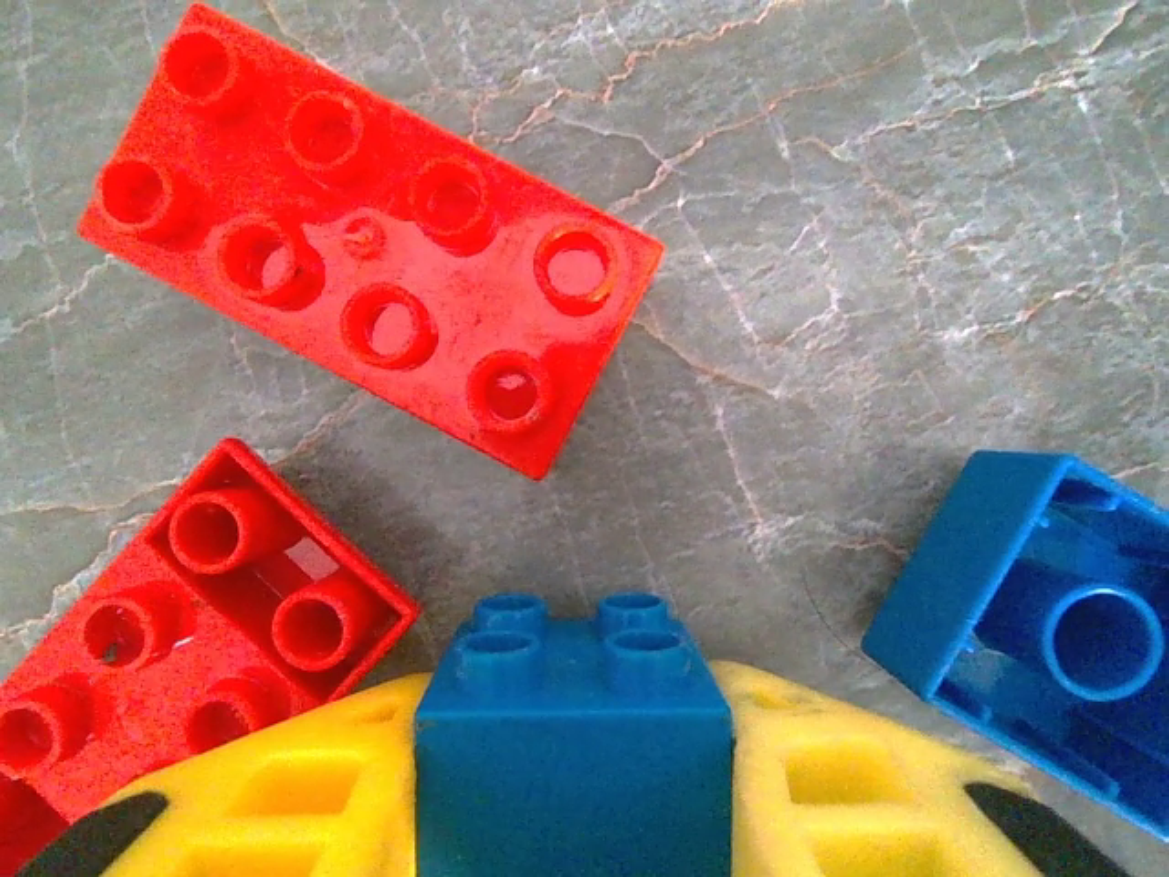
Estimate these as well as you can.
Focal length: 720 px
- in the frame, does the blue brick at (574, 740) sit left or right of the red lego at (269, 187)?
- Right.
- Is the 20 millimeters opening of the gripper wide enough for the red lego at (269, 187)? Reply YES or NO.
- NO.
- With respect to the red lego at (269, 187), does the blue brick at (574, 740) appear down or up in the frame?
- Down.
